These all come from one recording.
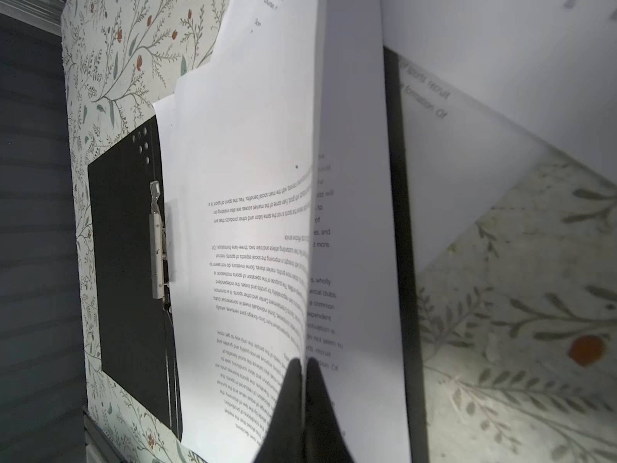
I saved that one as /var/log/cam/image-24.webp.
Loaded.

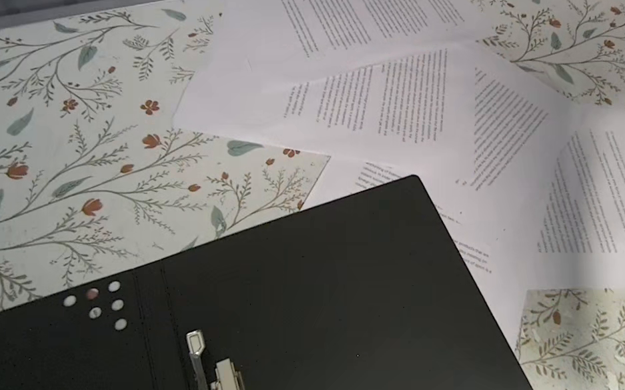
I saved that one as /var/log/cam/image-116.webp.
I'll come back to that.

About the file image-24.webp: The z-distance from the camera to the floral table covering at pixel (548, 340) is 3.7in.
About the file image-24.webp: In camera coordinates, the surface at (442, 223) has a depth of 4.4in.
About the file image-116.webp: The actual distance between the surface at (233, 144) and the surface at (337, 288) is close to 6.6in.
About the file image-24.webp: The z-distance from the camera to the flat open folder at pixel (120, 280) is 13.3in.
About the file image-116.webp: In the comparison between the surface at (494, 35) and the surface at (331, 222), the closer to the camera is the surface at (331, 222).
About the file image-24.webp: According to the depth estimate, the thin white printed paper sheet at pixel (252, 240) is 6.9in from the camera.
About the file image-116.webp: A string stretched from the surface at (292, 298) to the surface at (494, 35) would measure 15.5in.
